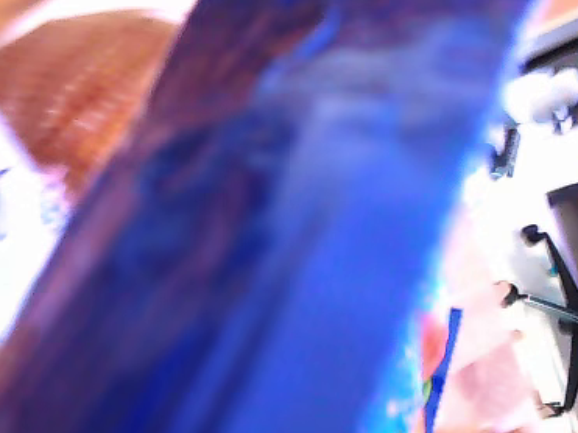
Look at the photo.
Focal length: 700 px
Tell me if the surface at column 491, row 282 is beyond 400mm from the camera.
Yes
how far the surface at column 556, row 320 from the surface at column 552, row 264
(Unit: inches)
Roughly 7.4in in a straight line.
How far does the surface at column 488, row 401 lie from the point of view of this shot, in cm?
Around 48.7cm.
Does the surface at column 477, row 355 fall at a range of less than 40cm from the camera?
No
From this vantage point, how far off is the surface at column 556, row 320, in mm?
I'd estimate 2197mm.
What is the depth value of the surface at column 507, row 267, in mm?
It's roughly 2102mm from the lens.
